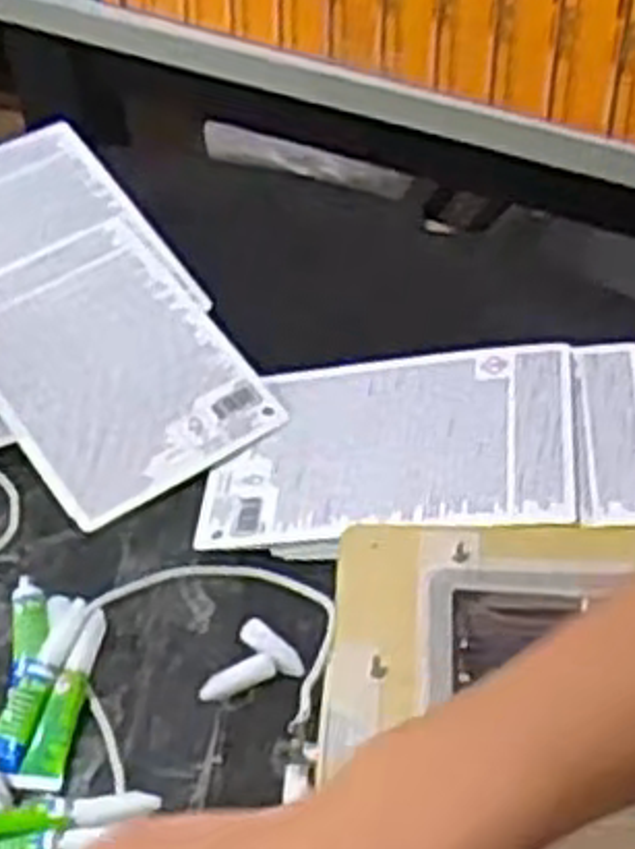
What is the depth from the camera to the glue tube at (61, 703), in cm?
54.1
